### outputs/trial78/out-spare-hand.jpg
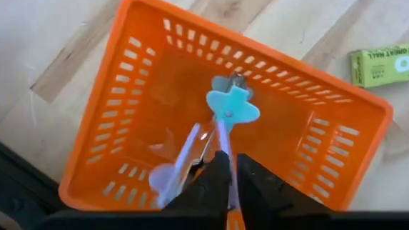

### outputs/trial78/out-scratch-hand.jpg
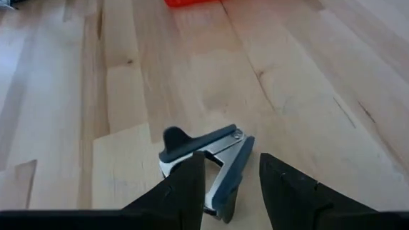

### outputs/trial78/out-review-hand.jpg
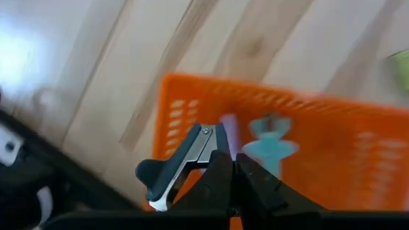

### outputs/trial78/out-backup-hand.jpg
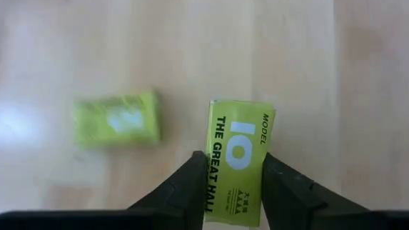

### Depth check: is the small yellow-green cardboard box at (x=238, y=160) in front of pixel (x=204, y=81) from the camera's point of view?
Yep

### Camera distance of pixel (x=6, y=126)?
16.1 cm, roughly.

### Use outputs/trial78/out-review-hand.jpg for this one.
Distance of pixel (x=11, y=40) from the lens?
About 27.0 cm from the camera.

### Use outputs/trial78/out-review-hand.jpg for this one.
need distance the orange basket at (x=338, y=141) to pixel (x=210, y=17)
Straight line: 17.3 cm.

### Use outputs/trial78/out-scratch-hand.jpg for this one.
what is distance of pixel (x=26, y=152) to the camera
Close to 18.6 cm.

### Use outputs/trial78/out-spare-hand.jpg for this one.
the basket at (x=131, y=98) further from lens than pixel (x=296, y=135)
Nope

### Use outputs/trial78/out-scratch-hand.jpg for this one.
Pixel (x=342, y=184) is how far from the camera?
Around 12.9 cm.

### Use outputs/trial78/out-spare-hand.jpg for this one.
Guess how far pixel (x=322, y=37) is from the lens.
The depth is 21.8 cm.

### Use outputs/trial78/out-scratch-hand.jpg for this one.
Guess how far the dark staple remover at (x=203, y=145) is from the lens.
It's 13.8 cm away.

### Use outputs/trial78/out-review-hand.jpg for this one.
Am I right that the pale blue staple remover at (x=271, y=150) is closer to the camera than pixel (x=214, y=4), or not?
Yep

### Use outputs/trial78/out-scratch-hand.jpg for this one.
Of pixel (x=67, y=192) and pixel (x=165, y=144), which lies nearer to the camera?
Pixel (x=165, y=144).

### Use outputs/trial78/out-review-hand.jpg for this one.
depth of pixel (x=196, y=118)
It's about 22.5 cm away.

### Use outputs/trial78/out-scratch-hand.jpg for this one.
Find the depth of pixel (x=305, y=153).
Its depth is about 14.4 cm.

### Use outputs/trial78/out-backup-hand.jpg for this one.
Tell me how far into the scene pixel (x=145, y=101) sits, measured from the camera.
About 13.1 cm.

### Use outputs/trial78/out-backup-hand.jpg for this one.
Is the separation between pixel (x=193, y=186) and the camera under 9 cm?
Yep

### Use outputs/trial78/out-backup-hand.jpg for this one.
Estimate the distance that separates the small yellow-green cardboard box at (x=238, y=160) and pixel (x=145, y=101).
~6.6 cm

